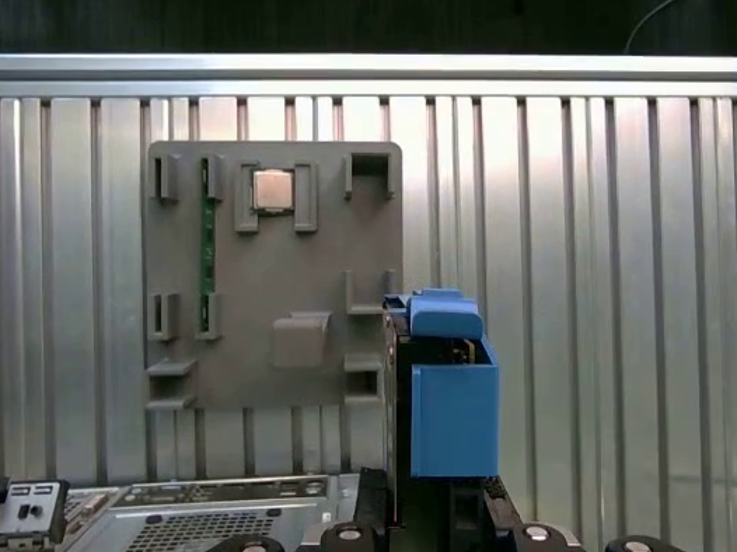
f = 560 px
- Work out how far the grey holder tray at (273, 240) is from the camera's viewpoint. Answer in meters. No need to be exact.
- 0.45 meters
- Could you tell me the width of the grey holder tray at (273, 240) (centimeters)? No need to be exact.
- 20 centimeters
